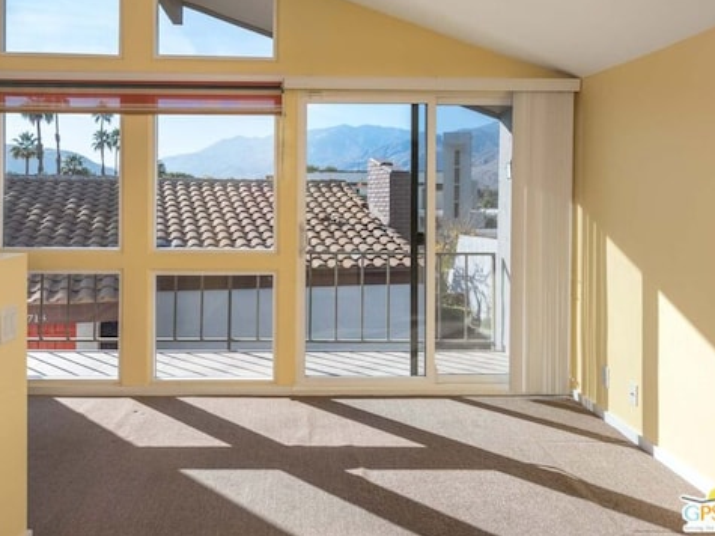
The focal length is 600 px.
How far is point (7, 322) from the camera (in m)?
2.051
